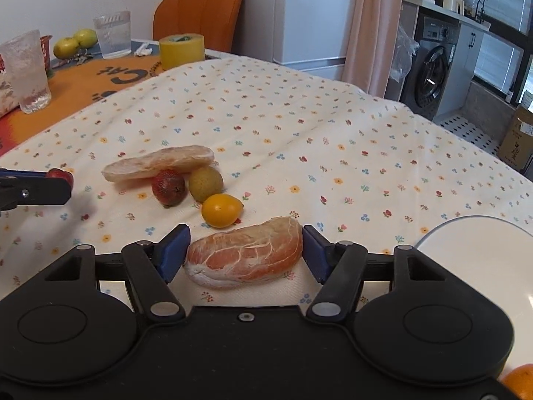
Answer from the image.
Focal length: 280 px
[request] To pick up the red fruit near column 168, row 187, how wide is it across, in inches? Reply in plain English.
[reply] The red fruit near column 168, row 187 is roughly 1.0 inches across.
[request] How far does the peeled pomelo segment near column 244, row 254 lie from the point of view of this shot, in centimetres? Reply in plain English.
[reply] The peeled pomelo segment near column 244, row 254 has a depth from the camera of 12.4 centimetres.
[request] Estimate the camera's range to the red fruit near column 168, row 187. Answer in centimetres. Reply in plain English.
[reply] Relative to the camera, the red fruit near column 168, row 187 sits at a depth of 19.7 centimetres.
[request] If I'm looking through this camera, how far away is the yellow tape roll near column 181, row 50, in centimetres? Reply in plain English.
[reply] The estimated depth of the yellow tape roll near column 181, row 50 from the camera is 41.8 centimetres.
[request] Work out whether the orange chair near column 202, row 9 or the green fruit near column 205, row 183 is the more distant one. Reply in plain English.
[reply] Measured from the camera, the farther of the orange chair near column 202, row 9 and the green fruit near column 205, row 183 is the orange chair.
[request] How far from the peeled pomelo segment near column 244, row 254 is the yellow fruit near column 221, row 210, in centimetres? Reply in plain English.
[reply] The direct distance between the yellow fruit near column 221, row 210 and the peeled pomelo segment near column 244, row 254 works out to 6.3 centimetres.
